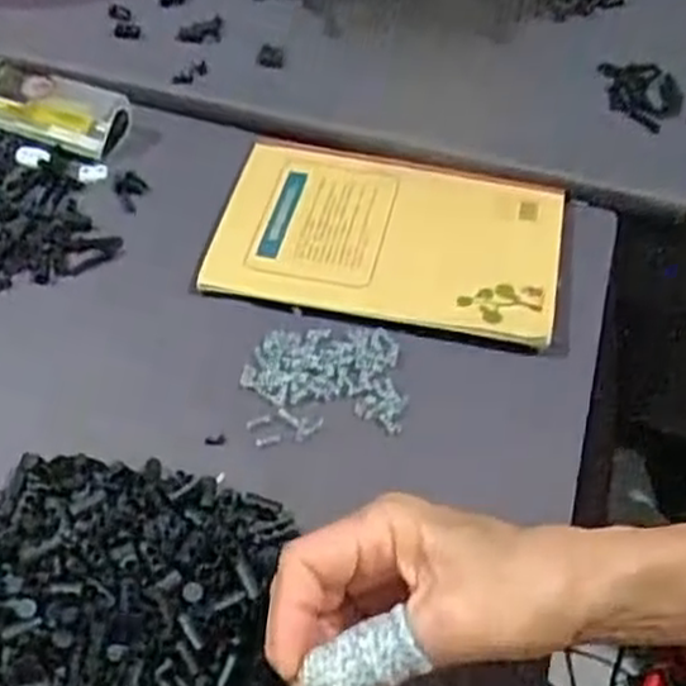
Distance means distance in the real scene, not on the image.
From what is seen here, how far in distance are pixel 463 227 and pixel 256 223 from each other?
0.131 meters

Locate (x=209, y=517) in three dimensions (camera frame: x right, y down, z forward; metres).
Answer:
(-0.064, 0.083, 0.454)

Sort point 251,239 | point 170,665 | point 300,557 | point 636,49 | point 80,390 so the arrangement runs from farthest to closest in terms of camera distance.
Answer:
point 636,49 > point 251,239 > point 80,390 > point 170,665 > point 300,557

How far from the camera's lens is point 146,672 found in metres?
0.395

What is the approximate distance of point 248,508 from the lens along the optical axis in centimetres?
46.4

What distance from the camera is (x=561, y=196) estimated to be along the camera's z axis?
2.083 feet

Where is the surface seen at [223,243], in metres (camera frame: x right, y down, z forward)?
(-0.072, -0.060, 0.577)

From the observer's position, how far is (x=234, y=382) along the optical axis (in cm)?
53.5

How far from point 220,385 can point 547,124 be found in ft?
1.694

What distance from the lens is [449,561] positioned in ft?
1.074

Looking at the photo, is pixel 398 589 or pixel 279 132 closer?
pixel 398 589

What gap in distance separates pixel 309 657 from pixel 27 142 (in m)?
0.468

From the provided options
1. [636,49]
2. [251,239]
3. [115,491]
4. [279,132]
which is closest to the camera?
[115,491]

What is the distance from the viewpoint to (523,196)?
2.077ft

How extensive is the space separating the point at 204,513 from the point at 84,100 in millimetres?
338

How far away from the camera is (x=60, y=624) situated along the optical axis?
40.3 cm

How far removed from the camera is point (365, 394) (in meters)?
0.523

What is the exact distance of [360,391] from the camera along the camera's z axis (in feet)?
1.723

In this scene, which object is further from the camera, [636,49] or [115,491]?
[636,49]

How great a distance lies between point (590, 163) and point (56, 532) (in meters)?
0.708

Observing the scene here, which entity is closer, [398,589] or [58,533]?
[398,589]

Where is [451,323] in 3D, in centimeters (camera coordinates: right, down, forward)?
(6.3, -1.1, 55.5)

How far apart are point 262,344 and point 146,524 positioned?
13.8 cm
